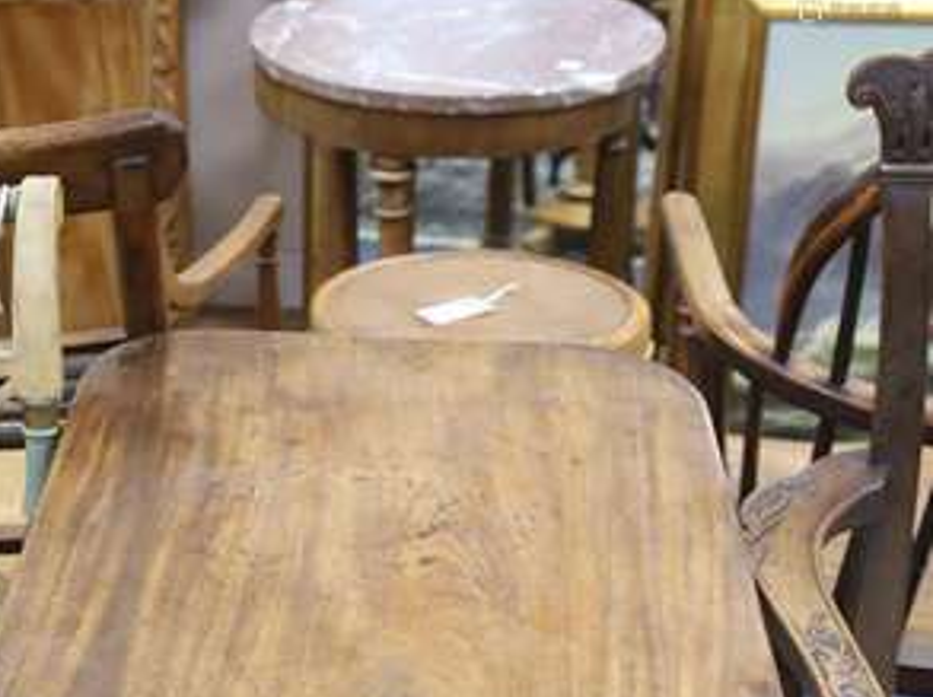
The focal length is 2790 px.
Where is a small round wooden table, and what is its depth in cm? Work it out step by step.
Location: (479, 275)
Edges: (316, 294), (648, 310)
Size in pixels = √((648 − 316)² + (310 − 294)²) = 332 px
True size ≈ 31.3 cm
Distance from the camera = focal length × true size ÷ size in pixels = 2790 × 31.3 ÷ 332 = 263.0 cm
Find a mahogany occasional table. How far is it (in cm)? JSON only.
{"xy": [390, 676], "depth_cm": 175.9}
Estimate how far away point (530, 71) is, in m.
2.84
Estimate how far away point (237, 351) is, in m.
2.09
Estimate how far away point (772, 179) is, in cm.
319.7
